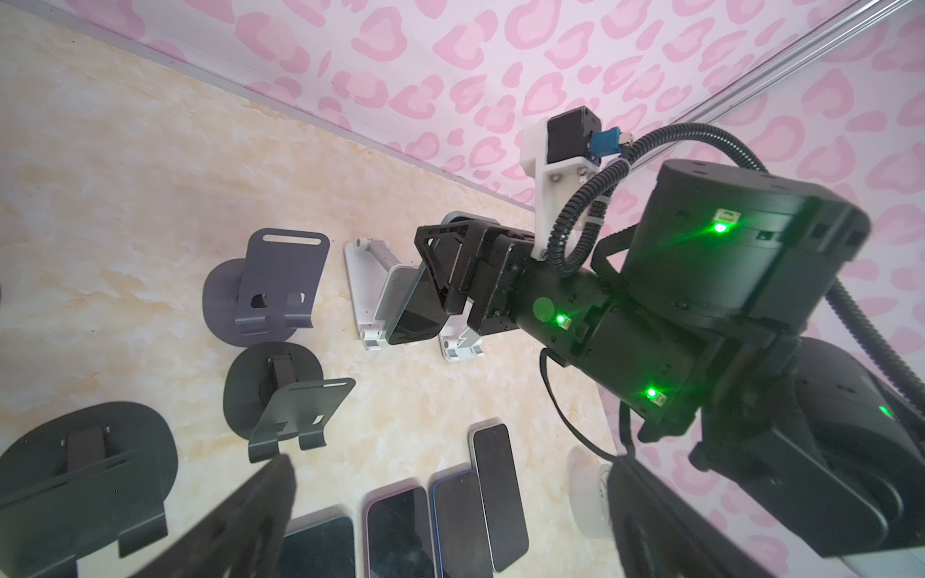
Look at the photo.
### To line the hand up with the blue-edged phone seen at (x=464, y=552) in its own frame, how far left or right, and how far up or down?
1.4cm right / 31.6cm down.

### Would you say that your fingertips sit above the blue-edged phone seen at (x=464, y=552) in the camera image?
Yes.

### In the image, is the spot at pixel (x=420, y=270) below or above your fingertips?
Above.

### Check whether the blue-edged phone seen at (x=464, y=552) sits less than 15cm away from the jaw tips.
No.

